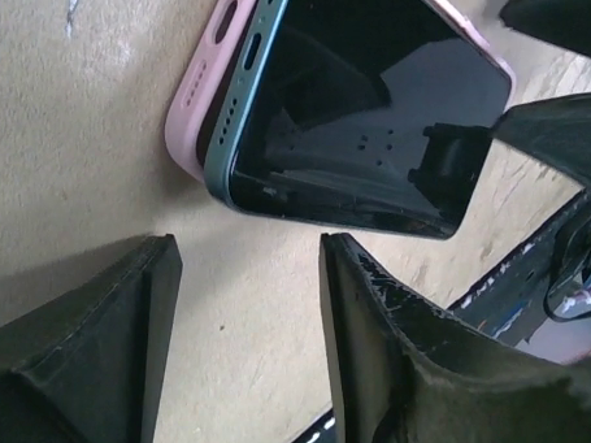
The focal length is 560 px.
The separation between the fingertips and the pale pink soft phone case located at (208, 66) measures 49 mm.
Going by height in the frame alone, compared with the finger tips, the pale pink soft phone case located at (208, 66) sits higher.
